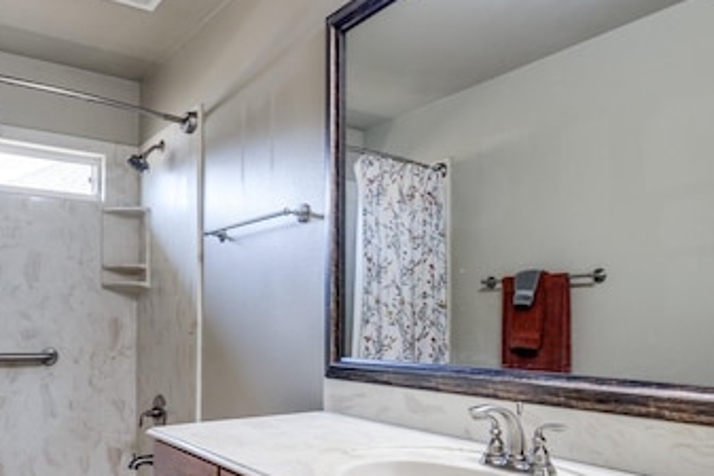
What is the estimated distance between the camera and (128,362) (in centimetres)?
307

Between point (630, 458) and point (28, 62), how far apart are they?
3115 millimetres

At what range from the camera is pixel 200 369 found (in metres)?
2.38

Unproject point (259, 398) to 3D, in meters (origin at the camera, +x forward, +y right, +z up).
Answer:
(2.02, -0.35, -0.57)

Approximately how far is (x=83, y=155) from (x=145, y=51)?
638 mm

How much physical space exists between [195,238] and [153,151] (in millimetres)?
779

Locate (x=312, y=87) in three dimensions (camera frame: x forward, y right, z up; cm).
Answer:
(195, -15, 47)

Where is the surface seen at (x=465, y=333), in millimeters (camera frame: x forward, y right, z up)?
(1426, 256, -235)

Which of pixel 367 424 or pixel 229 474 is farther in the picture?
pixel 367 424

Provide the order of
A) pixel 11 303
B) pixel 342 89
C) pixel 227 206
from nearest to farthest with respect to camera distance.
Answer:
pixel 342 89
pixel 227 206
pixel 11 303

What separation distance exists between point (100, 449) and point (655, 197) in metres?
2.83

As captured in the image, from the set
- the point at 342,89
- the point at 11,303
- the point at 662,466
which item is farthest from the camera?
the point at 11,303

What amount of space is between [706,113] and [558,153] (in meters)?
0.29

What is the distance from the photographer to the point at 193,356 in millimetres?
2459

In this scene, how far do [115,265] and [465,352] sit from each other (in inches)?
87.4

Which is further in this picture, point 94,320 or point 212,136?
point 94,320

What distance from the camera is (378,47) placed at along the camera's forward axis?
175cm

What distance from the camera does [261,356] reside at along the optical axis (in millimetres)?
2049

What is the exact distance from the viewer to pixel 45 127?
9.75ft

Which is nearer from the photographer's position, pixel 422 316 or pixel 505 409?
pixel 505 409

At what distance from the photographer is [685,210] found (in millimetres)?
1094

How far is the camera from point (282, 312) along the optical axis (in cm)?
197

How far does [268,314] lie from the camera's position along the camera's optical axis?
80.4 inches
